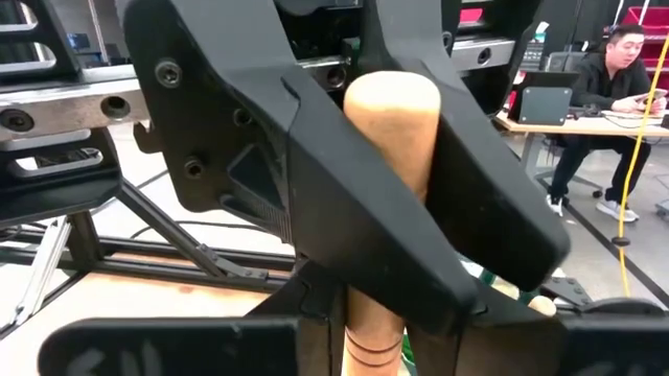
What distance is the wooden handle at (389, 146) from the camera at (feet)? 0.2
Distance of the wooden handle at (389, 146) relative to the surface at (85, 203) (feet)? 0.3
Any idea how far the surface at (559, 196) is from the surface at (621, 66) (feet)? 3.2
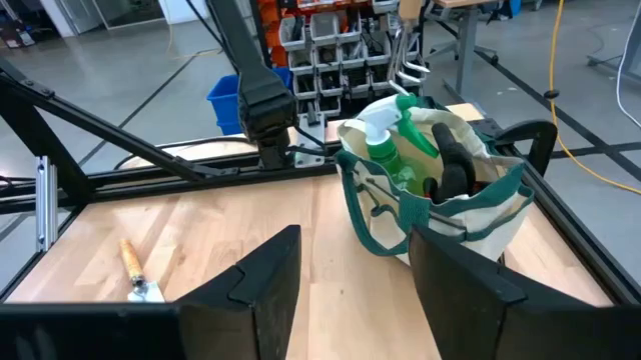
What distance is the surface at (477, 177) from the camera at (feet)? 0.9
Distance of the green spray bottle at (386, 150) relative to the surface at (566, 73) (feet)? 10.2
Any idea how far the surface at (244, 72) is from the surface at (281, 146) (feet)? 0.4
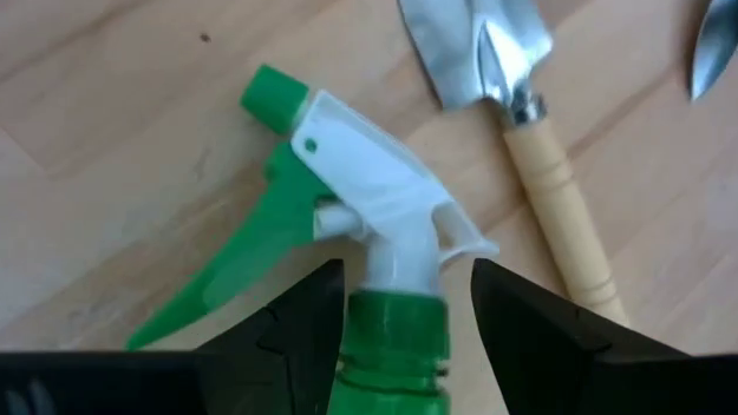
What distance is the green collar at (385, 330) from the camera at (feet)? 0.3
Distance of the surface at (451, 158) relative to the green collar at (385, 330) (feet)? 0.2
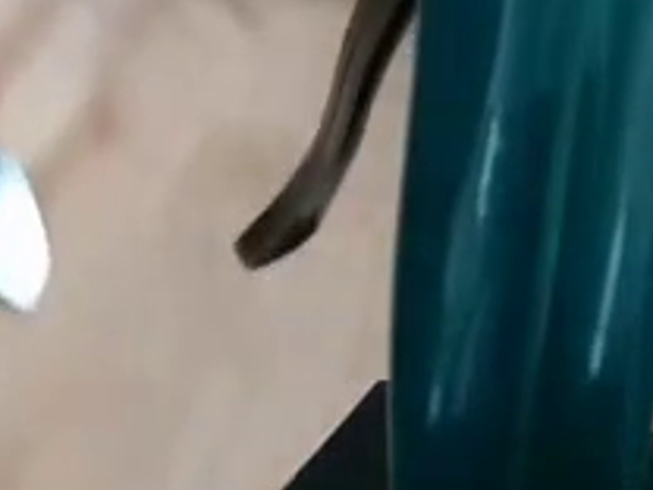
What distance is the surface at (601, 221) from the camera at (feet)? 0.2
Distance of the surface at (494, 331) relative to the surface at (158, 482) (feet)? 1.0
